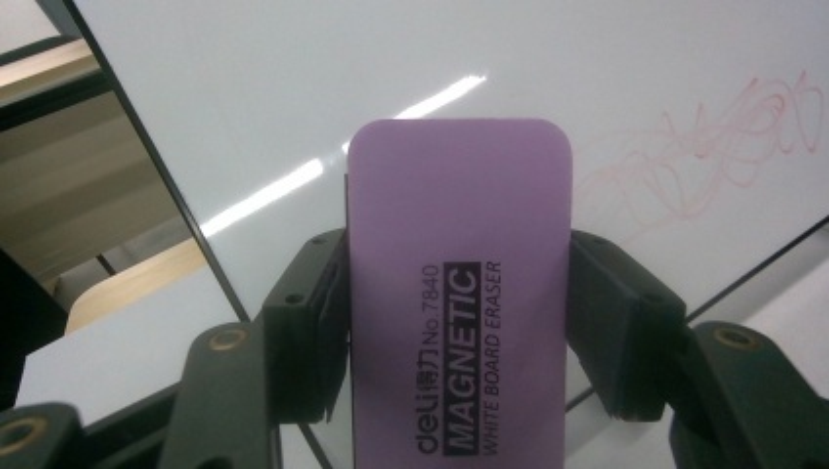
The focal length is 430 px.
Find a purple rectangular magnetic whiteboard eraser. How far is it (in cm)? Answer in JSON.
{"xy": [462, 182], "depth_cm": 8.6}
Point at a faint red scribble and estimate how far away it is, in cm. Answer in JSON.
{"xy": [657, 188], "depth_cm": 19.6}
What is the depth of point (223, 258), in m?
0.156
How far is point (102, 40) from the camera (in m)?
0.157
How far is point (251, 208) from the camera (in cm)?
16.0
